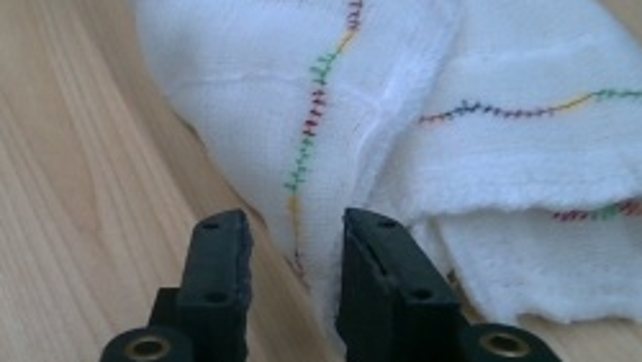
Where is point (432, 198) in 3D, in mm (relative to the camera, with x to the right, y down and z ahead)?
(24, 4, 128)

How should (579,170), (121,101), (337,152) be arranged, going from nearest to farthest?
(337,152), (579,170), (121,101)

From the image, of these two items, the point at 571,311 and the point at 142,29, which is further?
the point at 142,29

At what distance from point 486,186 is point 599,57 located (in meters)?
0.07

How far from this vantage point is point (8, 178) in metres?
0.14

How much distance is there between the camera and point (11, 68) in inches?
6.36

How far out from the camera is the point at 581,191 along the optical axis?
0.14 m

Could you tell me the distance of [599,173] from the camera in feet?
0.47

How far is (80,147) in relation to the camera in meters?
0.15

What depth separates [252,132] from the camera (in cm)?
12.7

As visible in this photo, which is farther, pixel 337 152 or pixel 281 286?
pixel 281 286

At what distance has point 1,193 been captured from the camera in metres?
0.14

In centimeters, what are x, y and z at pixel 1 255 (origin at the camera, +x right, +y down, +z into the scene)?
(-8.3, 1.9, 13.5)

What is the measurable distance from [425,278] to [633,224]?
93 millimetres

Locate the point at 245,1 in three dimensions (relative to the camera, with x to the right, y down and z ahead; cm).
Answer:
(-2.1, -4.8, 15.1)

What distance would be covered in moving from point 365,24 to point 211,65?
0.04 metres

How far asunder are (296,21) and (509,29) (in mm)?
70

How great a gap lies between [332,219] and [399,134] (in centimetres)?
3.1

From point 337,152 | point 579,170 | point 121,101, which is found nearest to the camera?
point 337,152

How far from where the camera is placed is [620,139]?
6.09 inches

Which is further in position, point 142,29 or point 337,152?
point 142,29

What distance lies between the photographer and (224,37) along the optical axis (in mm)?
141
